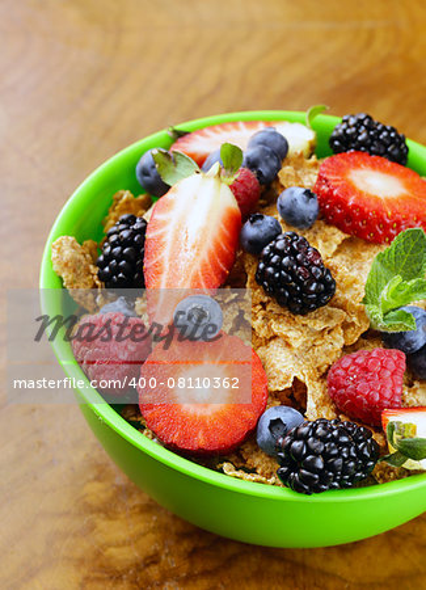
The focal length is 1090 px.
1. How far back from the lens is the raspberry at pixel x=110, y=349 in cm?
approx. 28.2 cm
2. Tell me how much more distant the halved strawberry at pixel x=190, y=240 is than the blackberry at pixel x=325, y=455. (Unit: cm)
approx. 4.0 cm
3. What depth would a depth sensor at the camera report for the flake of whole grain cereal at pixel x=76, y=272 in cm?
approx. 30.0 cm
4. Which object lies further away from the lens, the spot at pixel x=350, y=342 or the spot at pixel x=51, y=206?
the spot at pixel x=51, y=206
